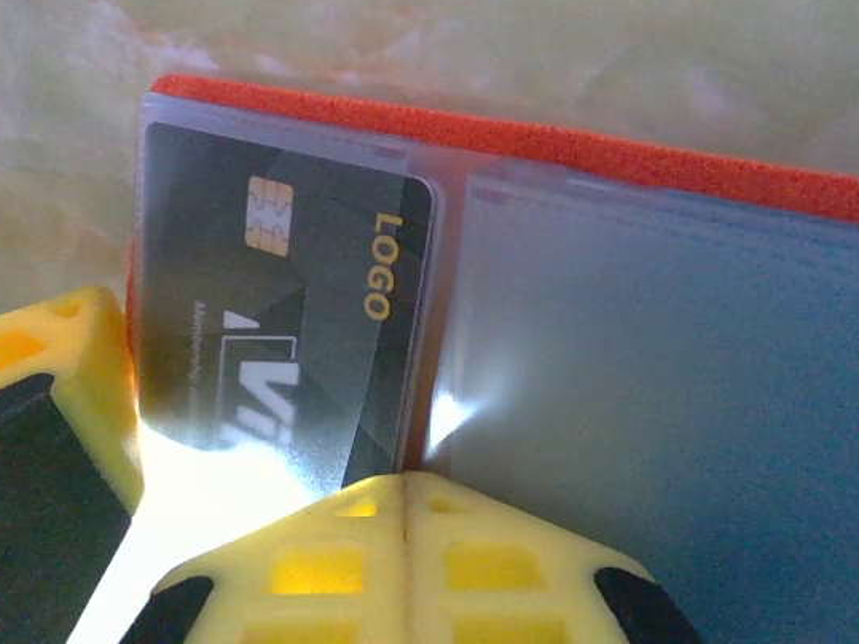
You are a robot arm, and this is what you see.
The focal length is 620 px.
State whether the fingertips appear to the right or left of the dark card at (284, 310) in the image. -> Right
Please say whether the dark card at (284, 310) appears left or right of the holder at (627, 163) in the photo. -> Left
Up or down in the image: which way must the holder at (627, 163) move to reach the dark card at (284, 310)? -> Down
